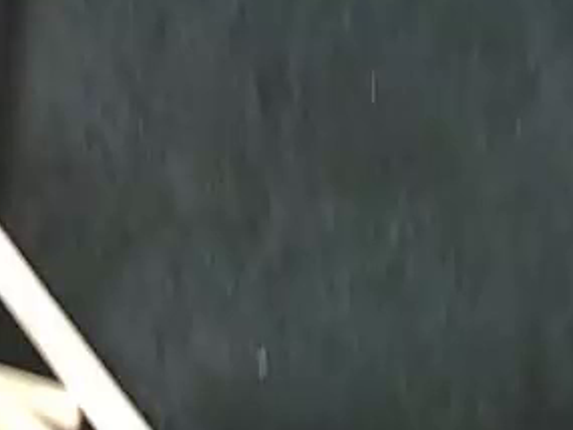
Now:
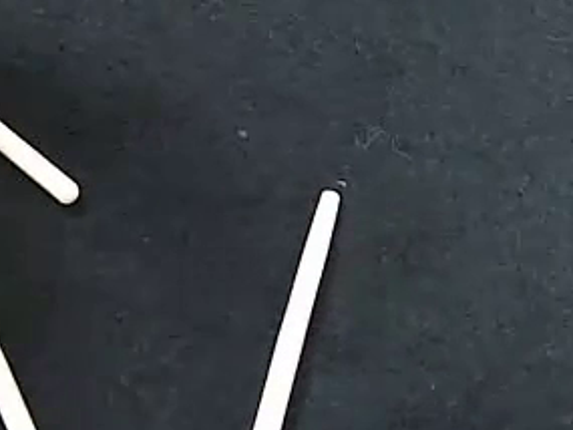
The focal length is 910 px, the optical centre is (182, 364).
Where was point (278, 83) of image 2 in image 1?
out of view
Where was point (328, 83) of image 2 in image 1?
out of view
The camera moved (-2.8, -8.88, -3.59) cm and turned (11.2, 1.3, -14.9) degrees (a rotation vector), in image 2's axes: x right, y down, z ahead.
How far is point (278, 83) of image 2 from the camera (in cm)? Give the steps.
In image 1: out of view, so can't triangulate
Depth: about 22.7 cm
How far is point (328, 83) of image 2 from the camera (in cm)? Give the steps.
In image 1: out of view, so can't triangulate
Depth: about 22.6 cm
